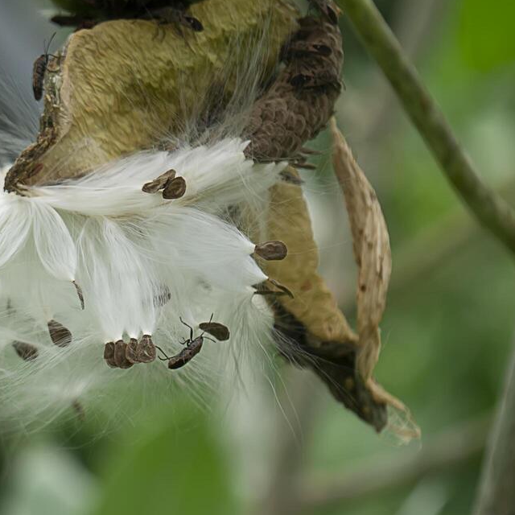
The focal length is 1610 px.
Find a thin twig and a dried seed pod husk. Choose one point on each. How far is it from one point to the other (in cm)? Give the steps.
Thin twig: at (425, 108), depth ≈ 32.1 cm
Dried seed pod husk: at (150, 78), depth ≈ 31.6 cm
Offset across the image ≈ 5.5 cm
Depth offset = 32.1 - 31.6 = 0.5 cm
Straight-line distance = √(offset across the image² + depth offset²) = √(5.5² + 0.5²) = 5.5 cm
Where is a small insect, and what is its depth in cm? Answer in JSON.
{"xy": [195, 343], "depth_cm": 31.5}
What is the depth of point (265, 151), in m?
0.311
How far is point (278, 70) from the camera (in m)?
0.320
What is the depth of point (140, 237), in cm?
31.8
